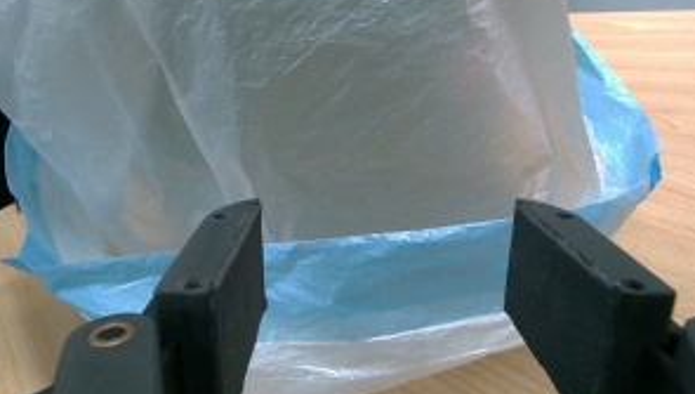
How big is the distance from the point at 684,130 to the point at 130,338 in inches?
13.24

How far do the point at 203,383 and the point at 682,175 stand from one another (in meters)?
0.283

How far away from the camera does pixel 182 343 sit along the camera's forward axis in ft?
0.234

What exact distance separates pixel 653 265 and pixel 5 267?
441 mm

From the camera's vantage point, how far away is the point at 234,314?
81 mm

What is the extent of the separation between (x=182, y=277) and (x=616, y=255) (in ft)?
0.216

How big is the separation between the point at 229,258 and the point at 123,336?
20 mm

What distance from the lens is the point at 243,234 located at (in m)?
0.090

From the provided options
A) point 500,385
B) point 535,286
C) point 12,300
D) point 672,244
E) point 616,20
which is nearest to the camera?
point 535,286

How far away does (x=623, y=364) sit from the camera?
0.072 meters

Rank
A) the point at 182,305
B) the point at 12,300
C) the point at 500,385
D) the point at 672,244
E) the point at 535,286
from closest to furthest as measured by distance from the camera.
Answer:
the point at 182,305
the point at 535,286
the point at 500,385
the point at 672,244
the point at 12,300

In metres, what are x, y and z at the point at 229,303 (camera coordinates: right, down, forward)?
(-0.018, 0.016, 0.079)

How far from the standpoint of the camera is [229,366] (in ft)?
0.252

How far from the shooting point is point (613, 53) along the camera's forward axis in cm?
42.7

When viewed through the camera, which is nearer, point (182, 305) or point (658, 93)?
point (182, 305)

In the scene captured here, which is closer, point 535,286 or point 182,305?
point 182,305

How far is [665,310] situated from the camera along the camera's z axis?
0.228ft

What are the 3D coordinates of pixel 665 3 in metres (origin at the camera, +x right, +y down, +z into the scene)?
(0.992, -0.602, 1.609)

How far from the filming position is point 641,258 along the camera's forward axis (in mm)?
230

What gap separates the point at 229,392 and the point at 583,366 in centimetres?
5.4

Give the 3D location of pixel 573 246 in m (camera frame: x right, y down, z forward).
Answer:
(0.037, 0.008, 0.083)

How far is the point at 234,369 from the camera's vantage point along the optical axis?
0.080 m

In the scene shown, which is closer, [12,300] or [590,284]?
[590,284]
